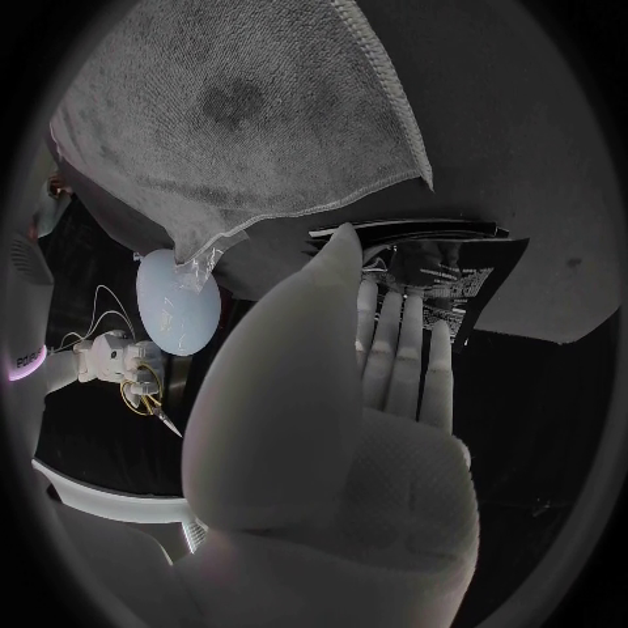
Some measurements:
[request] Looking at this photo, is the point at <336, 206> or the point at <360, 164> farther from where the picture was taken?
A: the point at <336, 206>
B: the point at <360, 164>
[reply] A
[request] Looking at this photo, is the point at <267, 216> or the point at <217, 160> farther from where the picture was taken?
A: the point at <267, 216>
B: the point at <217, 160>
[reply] A
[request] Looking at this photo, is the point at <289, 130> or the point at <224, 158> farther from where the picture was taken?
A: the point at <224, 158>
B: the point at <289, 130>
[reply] A
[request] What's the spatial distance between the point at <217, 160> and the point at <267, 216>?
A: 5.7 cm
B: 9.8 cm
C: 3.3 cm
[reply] A
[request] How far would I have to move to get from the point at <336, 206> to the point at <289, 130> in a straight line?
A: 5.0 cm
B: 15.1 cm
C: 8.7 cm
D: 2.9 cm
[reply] A
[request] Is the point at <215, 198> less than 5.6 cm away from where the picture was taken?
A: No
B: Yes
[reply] A
